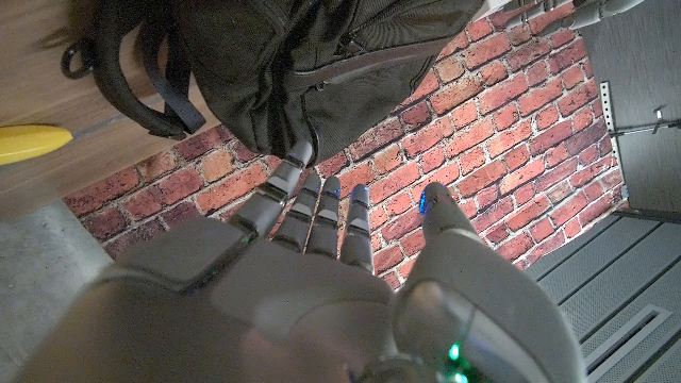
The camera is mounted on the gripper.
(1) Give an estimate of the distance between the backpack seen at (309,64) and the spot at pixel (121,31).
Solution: approx. 146 mm
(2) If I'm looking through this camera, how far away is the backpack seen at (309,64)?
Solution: approx. 201 mm
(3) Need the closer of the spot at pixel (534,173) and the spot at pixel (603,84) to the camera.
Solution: the spot at pixel (534,173)
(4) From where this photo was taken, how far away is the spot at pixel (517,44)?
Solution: approx. 773 mm
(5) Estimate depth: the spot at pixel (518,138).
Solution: approx. 800 mm
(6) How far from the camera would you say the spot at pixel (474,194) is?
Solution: approx. 797 mm
